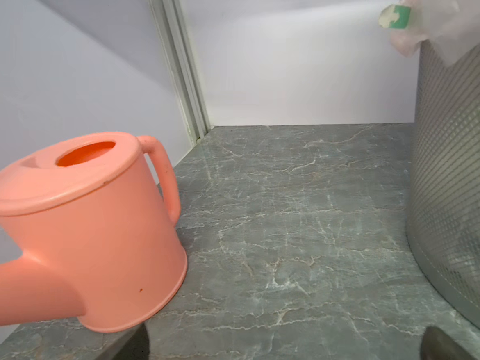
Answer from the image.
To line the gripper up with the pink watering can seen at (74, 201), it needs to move 4.6 in to the left.
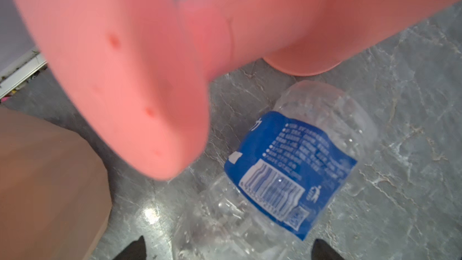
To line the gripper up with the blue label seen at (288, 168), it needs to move 1.3 in to the right.
